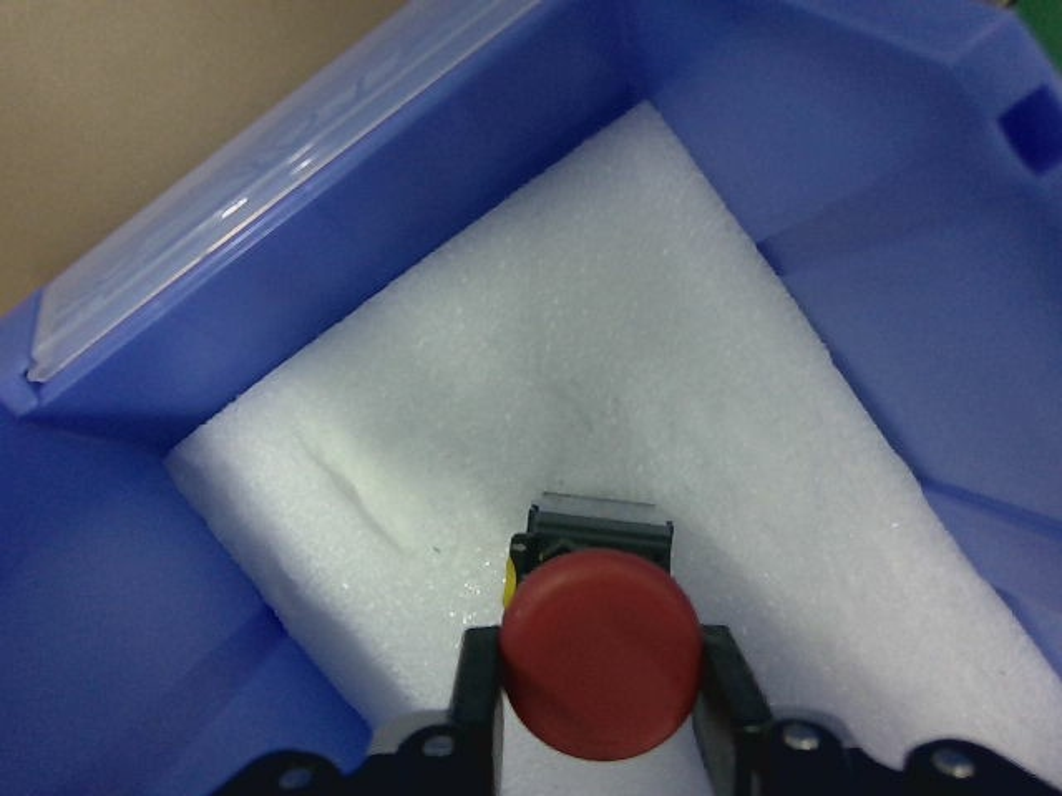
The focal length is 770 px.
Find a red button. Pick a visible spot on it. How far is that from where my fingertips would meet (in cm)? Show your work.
Where the fingertips would meet: pixel (595, 676), depth ≈ 16.0 cm
Red button: pixel (599, 626), depth ≈ 14.4 cm
Forward = object depth − fingertip depth = 14.4 − 16.0 = -1.6 cm
Right of the fingertips ≈ 0.0 cm
Down from the fingertips ≈ -1.5 cm
Distance = √(forward² + right² + down²) = √((-1.6)² + 0.0² + (-1.5)²) = 2.2 cm
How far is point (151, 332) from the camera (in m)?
0.181
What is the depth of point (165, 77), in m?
0.241
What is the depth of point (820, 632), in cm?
21.9
